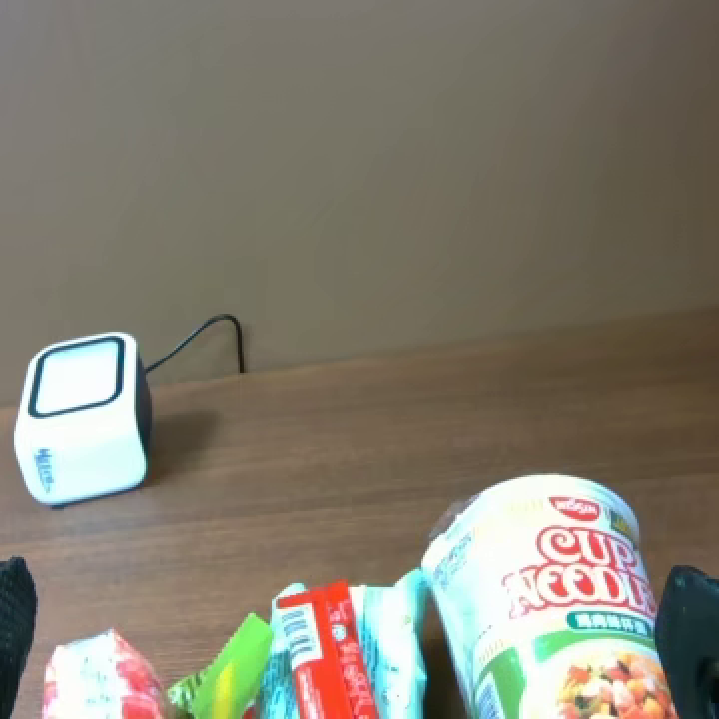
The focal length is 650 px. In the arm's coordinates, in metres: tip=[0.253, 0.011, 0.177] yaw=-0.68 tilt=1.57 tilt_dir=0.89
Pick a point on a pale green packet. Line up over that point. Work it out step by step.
Pale green packet: at (388, 606)
Where the gripper would land: below the picture
Gap right in the picture ~ -0.004 m
Gap up in the picture ~ 0.148 m
Picture right, in the arm's axes = (cos(yaw), sin(yaw)) = (cos(-0.68), sin(-0.68)) = (0.778, -0.629)
Picture up, in the arm's axes = (-sin(yaw), cos(yaw)) = (0.629, 0.778)
Move = gap right * picture right + gap up * picture up = -0.004 * (0.778, -0.629) + 0.148 * (0.629, 0.778) = (0.090, 0.118) m
Goal = tip + move = (0.253, 0.011) + (0.090, 0.118) = (0.343, 0.129) m
Length of the move = sqrt(0.090**2 + 0.118**2) = 0.148 m
Lined up to begin with (within 0.02 m)? 0.148 >= 0.02, so no
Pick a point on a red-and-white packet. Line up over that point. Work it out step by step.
Red-and-white packet: at (318, 616)
Where the gripper would land: below the picture
Gap right in the picture ~ -0.035 m
Gap up in the picture ~ 0.140 m
Picture right, in the arm's axes = (cos(yaw), sin(yaw)) = (cos(-0.68), sin(-0.68)) = (0.778, -0.629)
Picture up, in the arm's axes = (-sin(yaw), cos(yaw)) = (0.629, 0.778)
Move = gap right * picture right + gap up * picture up = -0.035 * (0.778, -0.629) + 0.140 * (0.629, 0.778) = (0.061, 0.131) m
Goal = tip + move = (0.253, 0.011) + (0.061, 0.131) = (0.314, 0.142) m
Length of the move = sqrt(0.061**2 + 0.131**2) = 0.145 m
Lined up to begin with (within 0.02 m)? 0.145 >= 0.02, so no
